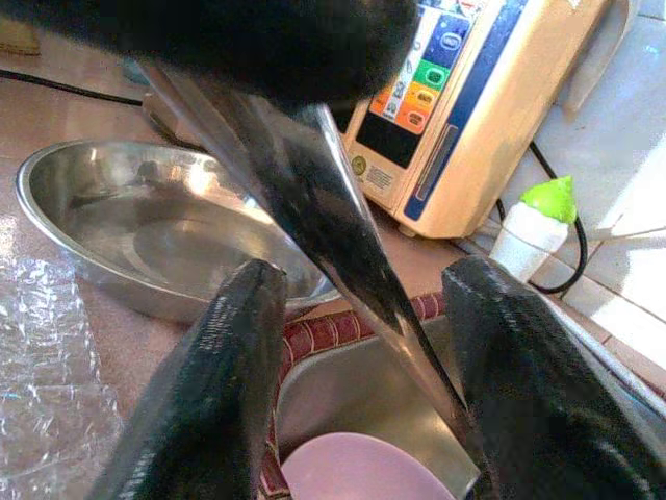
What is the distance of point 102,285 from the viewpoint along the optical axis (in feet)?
0.59

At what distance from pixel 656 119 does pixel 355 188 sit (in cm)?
44.9

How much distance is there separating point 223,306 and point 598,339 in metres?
0.42

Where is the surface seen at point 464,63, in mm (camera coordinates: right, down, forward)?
(109, -149, 343)

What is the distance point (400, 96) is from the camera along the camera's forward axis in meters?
0.38

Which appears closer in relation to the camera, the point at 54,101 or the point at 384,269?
the point at 384,269

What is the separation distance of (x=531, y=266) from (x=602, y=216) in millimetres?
114

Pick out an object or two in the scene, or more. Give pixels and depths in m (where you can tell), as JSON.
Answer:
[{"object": "pink plate", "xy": [359, 470], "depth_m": 0.275}, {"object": "flat metal utensil", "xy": [312, 199]}]

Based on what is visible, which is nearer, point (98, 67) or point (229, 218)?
point (229, 218)

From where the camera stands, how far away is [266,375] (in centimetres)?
7.9

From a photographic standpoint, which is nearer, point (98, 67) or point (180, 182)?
point (180, 182)

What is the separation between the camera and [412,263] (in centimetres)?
37.3

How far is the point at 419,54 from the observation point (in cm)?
37.0

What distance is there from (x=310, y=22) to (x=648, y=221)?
0.47 metres

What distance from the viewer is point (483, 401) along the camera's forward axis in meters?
0.08

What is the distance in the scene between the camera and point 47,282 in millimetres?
176

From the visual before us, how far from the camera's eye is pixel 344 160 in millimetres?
72

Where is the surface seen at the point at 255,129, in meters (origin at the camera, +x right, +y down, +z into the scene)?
(-0.012, -0.017, 0.062)
